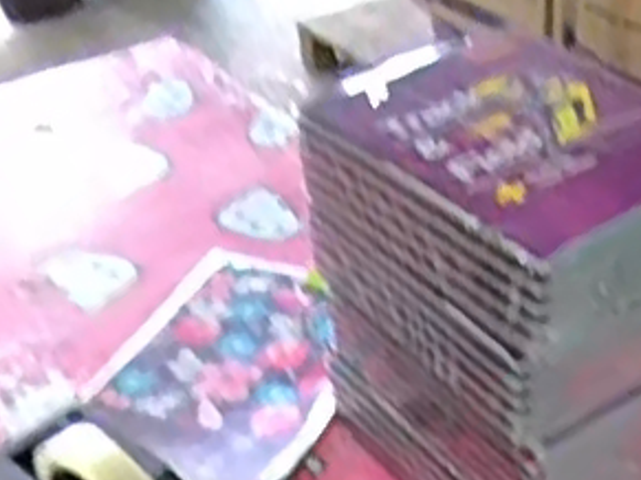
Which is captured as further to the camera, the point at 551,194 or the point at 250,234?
the point at 250,234

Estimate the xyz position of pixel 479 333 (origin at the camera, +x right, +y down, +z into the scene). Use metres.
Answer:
(0.075, 0.044, 0.585)

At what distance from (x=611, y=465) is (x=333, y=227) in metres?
0.198

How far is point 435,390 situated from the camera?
64.9 cm

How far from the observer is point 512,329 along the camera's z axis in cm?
56.0

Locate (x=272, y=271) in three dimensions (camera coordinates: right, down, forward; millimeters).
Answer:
(-34, 24, 926)

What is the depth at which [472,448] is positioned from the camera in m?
0.637

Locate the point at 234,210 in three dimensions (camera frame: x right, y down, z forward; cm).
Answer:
(-6.7, -2.3, 102.2)

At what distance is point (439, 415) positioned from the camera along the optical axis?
658mm

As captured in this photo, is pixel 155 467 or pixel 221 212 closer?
pixel 155 467

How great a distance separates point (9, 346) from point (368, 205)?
1.209ft

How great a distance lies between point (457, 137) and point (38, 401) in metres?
0.370

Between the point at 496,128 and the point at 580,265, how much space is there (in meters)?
0.110

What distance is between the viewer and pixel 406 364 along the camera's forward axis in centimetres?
66.5

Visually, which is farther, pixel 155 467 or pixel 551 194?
pixel 155 467

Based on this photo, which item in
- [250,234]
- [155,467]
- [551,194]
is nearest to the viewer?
[551,194]

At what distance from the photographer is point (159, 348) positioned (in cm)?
86.2

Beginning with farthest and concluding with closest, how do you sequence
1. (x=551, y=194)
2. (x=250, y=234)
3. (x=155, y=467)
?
1. (x=250, y=234)
2. (x=155, y=467)
3. (x=551, y=194)

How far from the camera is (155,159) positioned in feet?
3.610

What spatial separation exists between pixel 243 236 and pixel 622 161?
0.447 m

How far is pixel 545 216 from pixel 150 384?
0.365 metres

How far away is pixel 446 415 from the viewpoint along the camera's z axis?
65.1 centimetres

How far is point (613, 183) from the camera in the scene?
57.8cm
